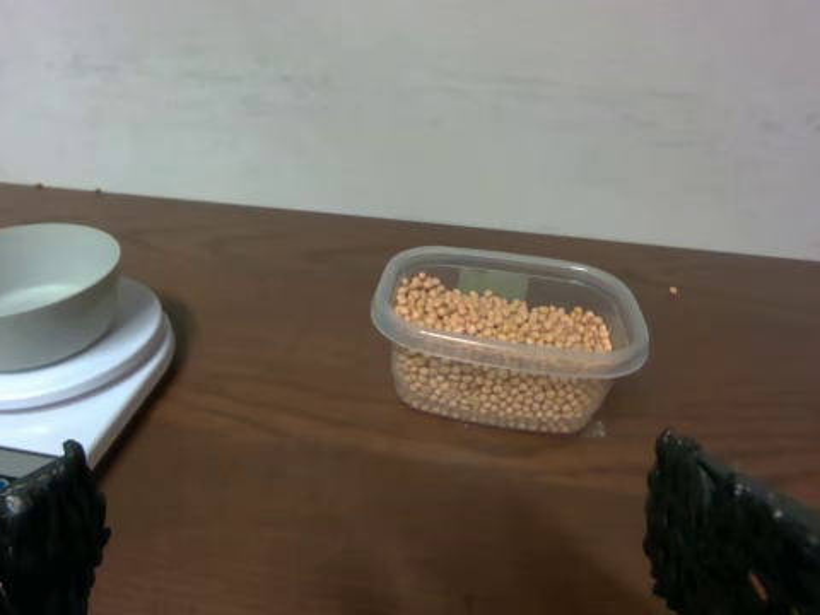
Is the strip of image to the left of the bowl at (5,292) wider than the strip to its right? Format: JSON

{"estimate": "no"}

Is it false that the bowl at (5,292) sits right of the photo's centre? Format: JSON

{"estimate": "yes"}

